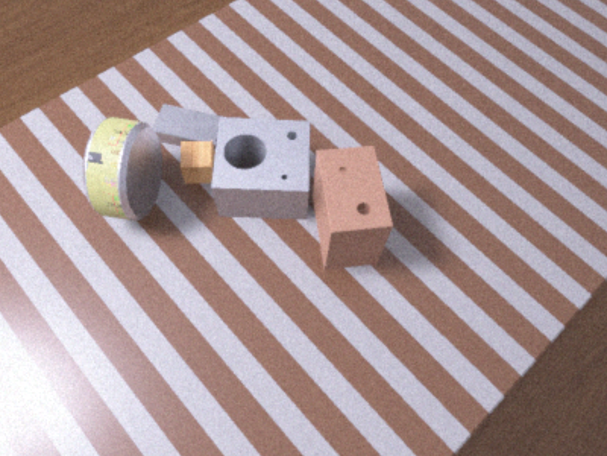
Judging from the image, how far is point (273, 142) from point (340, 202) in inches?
4 in.
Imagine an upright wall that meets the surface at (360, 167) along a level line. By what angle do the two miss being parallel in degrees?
90°.
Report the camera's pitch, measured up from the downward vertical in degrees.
28°.
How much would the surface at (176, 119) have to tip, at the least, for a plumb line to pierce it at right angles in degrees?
0°.
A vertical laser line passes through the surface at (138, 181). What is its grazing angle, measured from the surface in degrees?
0°.
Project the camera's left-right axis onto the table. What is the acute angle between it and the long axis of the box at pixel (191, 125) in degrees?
13°.
